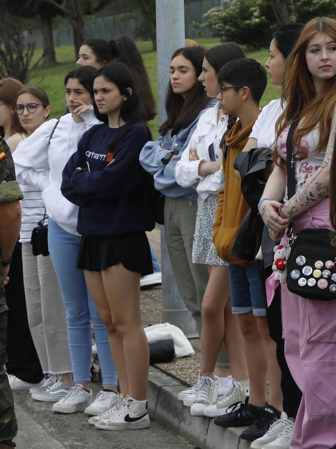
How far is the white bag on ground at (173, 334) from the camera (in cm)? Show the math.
Endpoints: (144, 327), (194, 354)
Actual size ≈ 41.6 cm
Size in the image = sqrt((194 - 144)^2 + (354 - 327)^2) = 57 px
Focal length ≈ 1080 px
Distance from the camera = focal length * actual size / size in the image = 1080 * 41.6 / 57 = 788.2 cm
